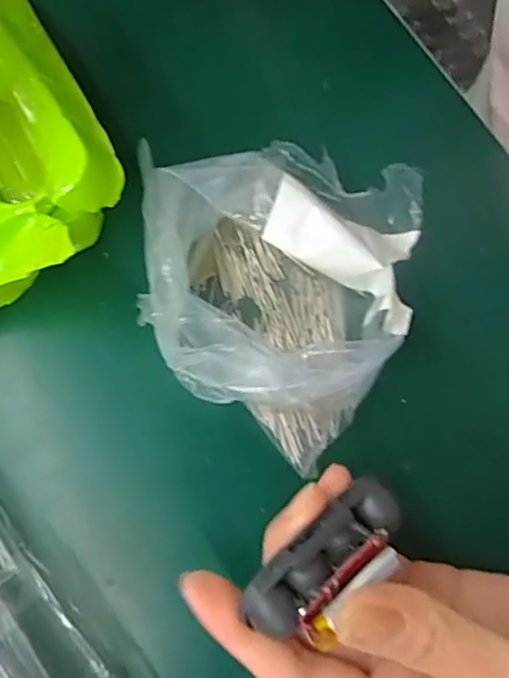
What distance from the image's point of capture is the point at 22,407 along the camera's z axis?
0.254 metres

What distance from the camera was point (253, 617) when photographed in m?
0.188

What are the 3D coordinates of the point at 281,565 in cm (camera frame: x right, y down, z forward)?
(0.7, 6.9, 19.1)

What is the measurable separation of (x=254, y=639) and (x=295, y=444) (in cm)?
8.5

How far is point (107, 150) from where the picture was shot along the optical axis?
24.5 centimetres

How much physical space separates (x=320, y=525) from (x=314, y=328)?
99mm

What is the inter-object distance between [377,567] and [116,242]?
177 millimetres

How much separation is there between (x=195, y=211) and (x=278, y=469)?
0.381 feet

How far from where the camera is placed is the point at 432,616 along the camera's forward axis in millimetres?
182

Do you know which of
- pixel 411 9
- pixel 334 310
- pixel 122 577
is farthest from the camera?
pixel 411 9

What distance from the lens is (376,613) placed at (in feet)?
0.571

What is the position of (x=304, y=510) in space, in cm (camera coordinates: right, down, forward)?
(1.4, 5.5, 20.0)

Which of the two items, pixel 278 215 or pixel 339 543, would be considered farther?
pixel 278 215

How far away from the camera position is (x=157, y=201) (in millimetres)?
241

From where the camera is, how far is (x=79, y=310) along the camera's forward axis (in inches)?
10.62

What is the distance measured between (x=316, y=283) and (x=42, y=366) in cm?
13.1

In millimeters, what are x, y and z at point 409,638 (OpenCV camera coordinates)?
(41, 83, 178)

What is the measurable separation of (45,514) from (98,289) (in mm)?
102

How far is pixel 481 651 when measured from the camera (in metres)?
0.178

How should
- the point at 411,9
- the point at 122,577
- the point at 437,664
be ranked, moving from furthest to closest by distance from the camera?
the point at 411,9, the point at 122,577, the point at 437,664

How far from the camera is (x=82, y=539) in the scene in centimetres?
24.2

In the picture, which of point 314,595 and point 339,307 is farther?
point 339,307

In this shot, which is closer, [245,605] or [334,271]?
[245,605]
